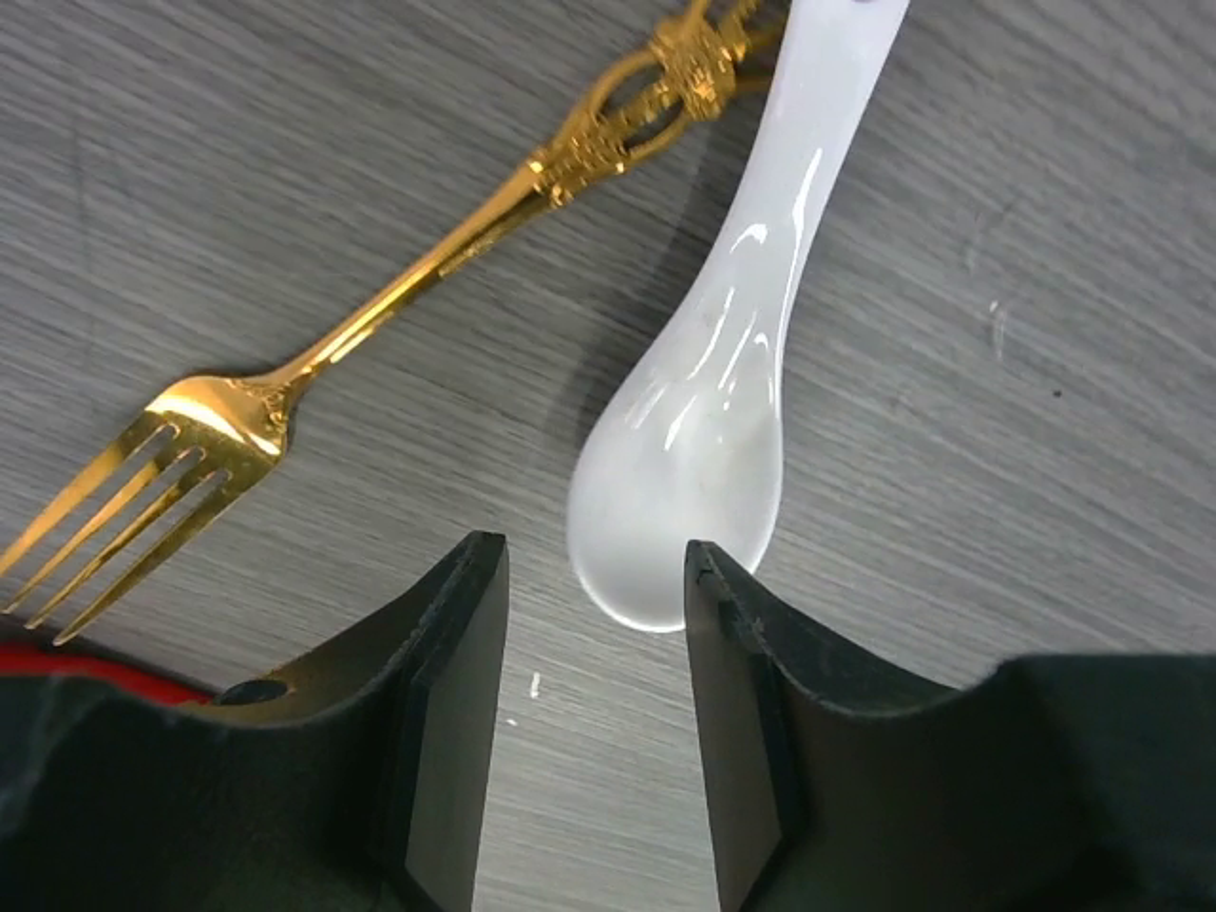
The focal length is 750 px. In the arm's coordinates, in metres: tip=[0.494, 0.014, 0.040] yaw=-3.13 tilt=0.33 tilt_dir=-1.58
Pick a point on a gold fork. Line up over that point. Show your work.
Gold fork: pixel (380, 304)
Going straight down, the gripper lands at: (593, 521)
Offset right in the image ≈ -0.040 m
Offset up in the image ≈ 0.044 m
Image right, in the arm's axes = (cos(yaw), sin(yaw)) = (cos(-3.13), sin(-3.13)) = (-1.000, -0.012)
Image up, in the arm's axes = (-sin(yaw), cos(yaw)) = (0.012, -1.000)
Move = offset right × image right + offset up × image up = -0.040 × (-1.000, -0.012) + 0.044 × (0.012, -1.000) = (0.041, -0.044) m
Goal = tip + move = (0.494, 0.014) + (0.041, -0.044) = (0.535, -0.030) m
Distance to move = √(0.041² + (-0.044)²) = 0.060 m
Already lined up (within 0.02 m)? 0.060 ≥ 0.02, so no
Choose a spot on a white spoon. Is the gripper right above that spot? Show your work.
White spoon: pixel (707, 409)
Going straight down, the gripper lands at: (593, 521)
Offset right in the image ≈ 0.022 m
Offset up in the image ≈ 0.025 m
Image right, in the arm's axes = (cos(yaw), sin(yaw)) = (cos(-3.13), sin(-3.13)) = (-1.000, -0.012)
Image up, in the arm's axes = (-sin(yaw), cos(yaw)) = (0.012, -1.000)
Move = offset right × image right + offset up × image up = 0.022 × (-1.000, -0.012) + 0.025 × (0.012, -1.000) = (-0.022, -0.025) m
Goal = tip + move = (0.494, 0.014) + (-0.022, -0.025) = (0.472, -0.011) m
Distance to move = √((-0.022)² + (-0.025)²) = 0.033 m
Lined up (within 0.02 m)? 0.033 ≥ 0.02, so no
